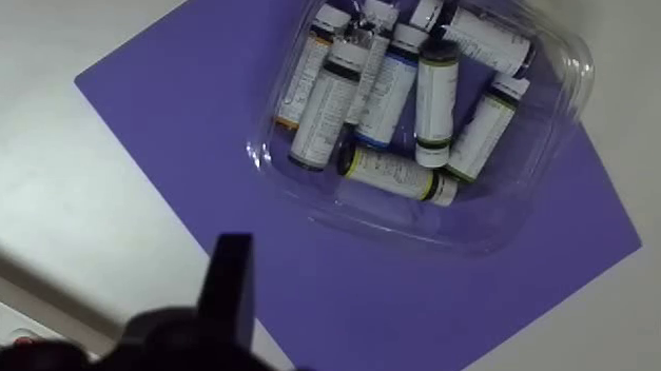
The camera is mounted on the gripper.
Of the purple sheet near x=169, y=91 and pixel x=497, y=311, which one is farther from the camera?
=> Pixel x=497, y=311.
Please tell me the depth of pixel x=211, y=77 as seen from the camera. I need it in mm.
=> The depth is 459 mm.
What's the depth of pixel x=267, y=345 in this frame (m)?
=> 0.532 m from the camera.
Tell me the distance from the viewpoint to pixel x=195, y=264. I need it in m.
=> The depth is 0.502 m.
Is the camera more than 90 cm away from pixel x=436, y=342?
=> no
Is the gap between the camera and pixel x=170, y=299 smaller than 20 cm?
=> no
